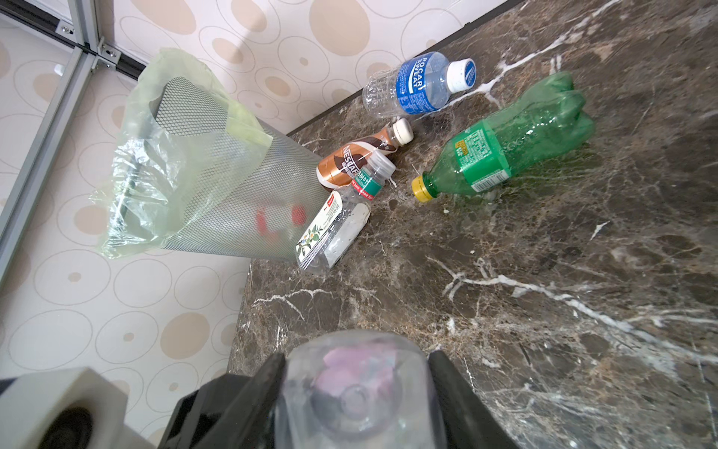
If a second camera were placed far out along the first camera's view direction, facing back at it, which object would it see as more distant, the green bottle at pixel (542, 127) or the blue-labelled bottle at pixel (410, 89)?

The green bottle

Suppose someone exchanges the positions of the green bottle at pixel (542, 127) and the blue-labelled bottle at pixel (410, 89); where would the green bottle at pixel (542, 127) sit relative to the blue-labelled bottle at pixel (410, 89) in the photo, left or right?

Left

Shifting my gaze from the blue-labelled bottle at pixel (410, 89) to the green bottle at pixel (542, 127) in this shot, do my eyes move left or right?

Right

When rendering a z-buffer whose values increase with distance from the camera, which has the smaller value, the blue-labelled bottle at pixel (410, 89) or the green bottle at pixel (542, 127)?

The green bottle

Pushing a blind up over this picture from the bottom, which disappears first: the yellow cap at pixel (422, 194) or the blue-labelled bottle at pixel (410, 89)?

The yellow cap

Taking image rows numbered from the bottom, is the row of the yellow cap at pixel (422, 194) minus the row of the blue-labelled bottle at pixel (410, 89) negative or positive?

Negative

